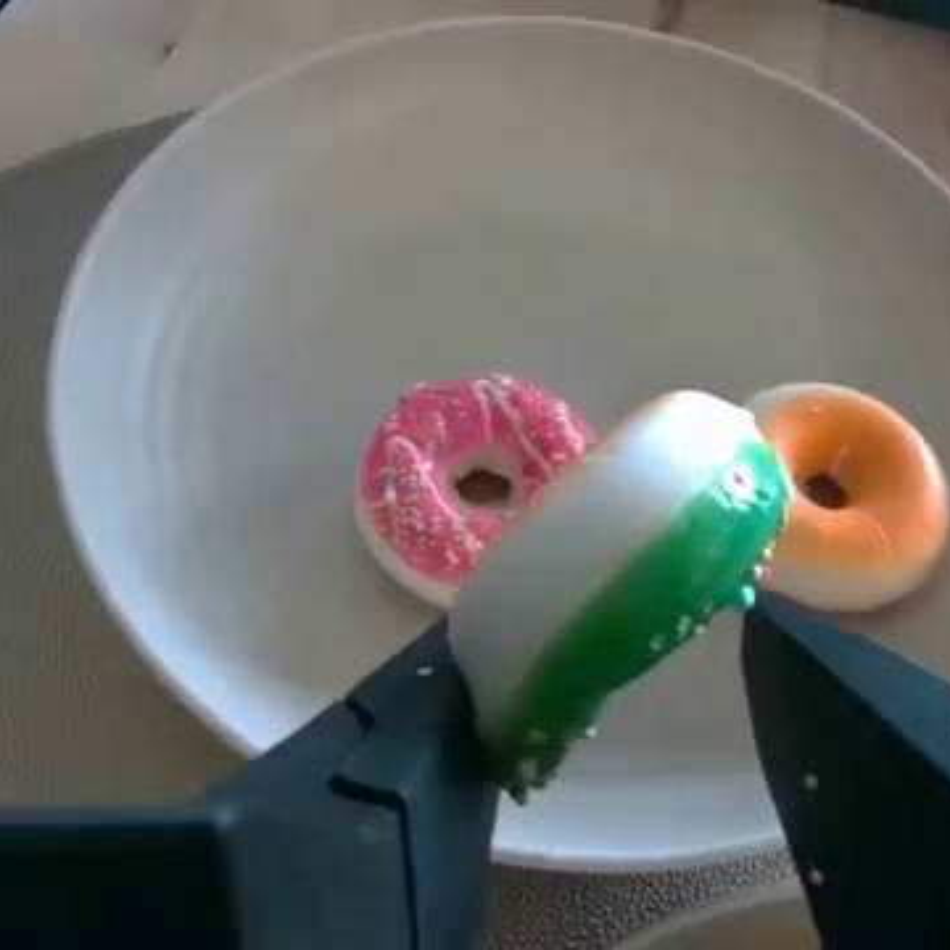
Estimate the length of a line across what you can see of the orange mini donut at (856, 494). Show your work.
Actual size ≈ 4.9 cm
Edge pixels: (843, 387), (866, 610)
Size in the image = √((866 − 843)² + (610 − 387)²) = 224 px
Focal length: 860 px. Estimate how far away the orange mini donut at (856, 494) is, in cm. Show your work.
Depth = focal length × actual size ÷ size in the image = 860 × 4.9 ÷ 224 = 18.8 cm
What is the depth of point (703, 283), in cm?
21.9
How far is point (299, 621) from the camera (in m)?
0.164
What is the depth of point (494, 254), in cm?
21.4
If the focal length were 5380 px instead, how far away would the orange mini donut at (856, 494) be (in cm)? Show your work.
Depth = focal length × actual size ÷ size in the image = 5380 × 4.9 ÷ 224 = 117.7 cm
